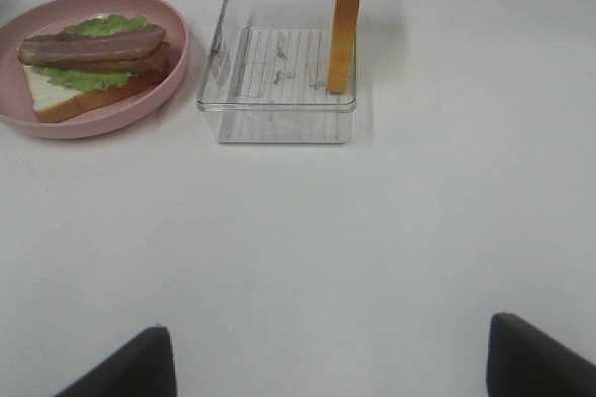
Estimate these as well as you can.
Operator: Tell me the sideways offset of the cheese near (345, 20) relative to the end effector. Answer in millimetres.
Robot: right 25 millimetres
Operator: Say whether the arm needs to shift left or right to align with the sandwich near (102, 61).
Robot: left
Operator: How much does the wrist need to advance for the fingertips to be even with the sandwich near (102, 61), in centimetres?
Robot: about 38.6 centimetres
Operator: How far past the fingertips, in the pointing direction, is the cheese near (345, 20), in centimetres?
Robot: about 35.0 centimetres
